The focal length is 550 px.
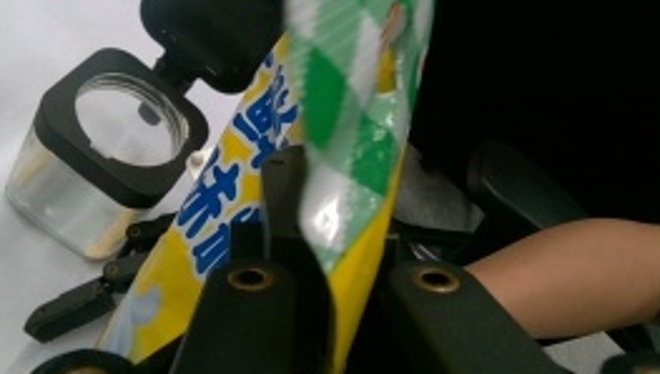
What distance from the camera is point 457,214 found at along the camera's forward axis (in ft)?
5.789

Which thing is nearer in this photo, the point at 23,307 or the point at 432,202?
the point at 23,307

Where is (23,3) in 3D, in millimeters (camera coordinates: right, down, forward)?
(-212, -128, 351)

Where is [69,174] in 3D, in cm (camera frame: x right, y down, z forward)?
(-12.3, -0.6, 24.4)

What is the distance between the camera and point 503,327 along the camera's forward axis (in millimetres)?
68

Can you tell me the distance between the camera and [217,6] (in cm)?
27.1

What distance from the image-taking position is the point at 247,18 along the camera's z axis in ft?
0.892

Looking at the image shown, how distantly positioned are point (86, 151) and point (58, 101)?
29 millimetres

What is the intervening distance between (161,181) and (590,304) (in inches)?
12.48

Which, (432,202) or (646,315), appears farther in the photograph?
(432,202)

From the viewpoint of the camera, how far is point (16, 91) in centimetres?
31.5

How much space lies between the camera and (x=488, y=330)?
68 millimetres

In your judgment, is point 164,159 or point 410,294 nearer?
point 410,294

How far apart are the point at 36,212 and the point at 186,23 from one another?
0.129 metres

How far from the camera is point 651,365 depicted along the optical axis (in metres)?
0.065

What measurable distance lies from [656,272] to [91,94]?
0.398 meters

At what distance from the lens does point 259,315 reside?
67 millimetres
